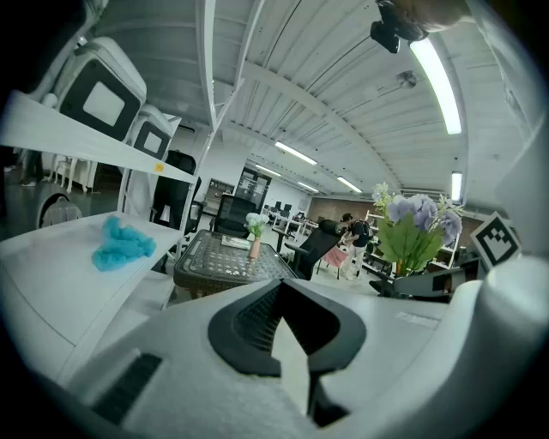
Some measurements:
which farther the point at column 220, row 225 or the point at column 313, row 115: The point at column 313, row 115
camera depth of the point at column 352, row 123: 1.83 m
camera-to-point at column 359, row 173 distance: 3.40 m
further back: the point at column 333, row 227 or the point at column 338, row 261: The point at column 338, row 261
